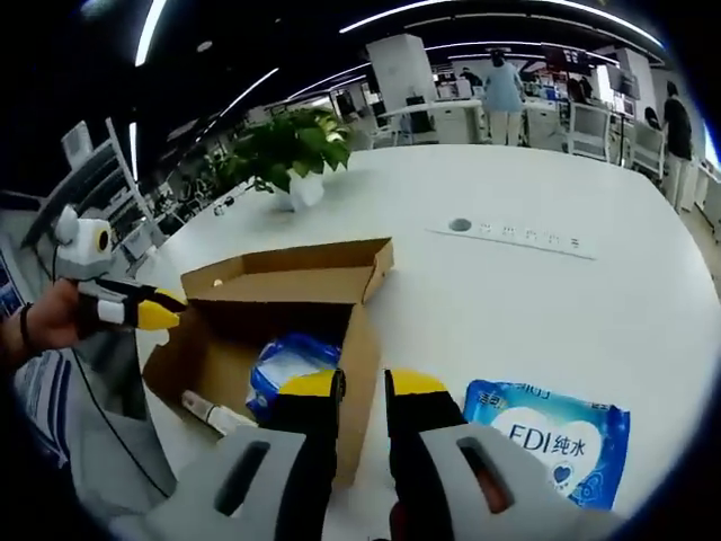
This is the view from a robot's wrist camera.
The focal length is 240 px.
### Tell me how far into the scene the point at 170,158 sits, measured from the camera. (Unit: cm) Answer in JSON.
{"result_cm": 392.8}

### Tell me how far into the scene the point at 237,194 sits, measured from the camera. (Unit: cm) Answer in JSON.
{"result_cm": 123.5}

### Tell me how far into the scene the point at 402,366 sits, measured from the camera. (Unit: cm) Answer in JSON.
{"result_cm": 23.0}

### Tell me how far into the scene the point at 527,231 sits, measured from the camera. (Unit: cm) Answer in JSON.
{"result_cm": 32.0}

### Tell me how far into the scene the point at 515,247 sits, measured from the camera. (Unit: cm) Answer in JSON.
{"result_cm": 30.5}

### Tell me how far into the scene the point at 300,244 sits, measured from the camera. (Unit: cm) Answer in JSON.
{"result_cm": 49.5}

